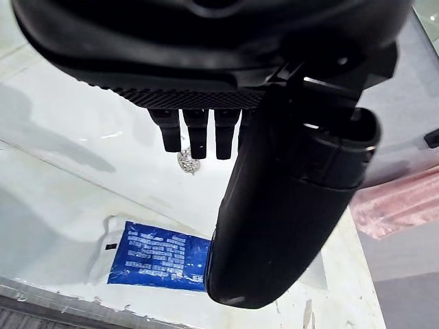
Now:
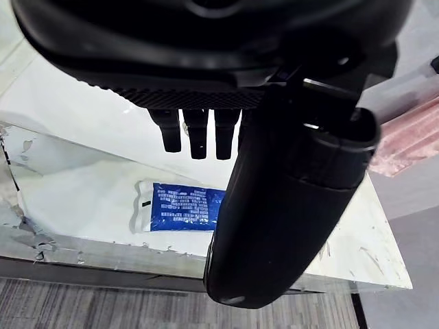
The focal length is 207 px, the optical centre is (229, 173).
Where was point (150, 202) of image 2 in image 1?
[116, 245]
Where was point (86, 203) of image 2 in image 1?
[36, 236]
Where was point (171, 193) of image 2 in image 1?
[144, 237]
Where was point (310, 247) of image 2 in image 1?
on the gripper
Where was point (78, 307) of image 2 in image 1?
out of view
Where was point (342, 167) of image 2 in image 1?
on the gripper
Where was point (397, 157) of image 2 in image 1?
[385, 221]
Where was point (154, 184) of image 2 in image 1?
[127, 222]
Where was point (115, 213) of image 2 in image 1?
[69, 254]
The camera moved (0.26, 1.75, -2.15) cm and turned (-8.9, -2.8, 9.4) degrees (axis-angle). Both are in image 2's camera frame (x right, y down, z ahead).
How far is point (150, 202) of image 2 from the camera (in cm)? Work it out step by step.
Match in image 1: (116, 245)
Lens distortion: small
Corrected for the turn = (116, 245) rotated by (8.9, 2.8, -9.4) degrees = (143, 225)
Parallax in y = 225 − 202 = 23 px
Pixels from centre = 225 − 173 = 52 px
Depth = (focal length × move down − pixels from centre × move ahead) / parallax = (207 × 1.75 − 52 × (-2.15)) / 23 = (362.25 − (-111.8)) / 23 = 474.05 / 23 = 20.6 cm
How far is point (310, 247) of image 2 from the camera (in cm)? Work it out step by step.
Match in image 1: it moves with the camera, so can't triangulate
Depth by eye ≈ 6.2 cm
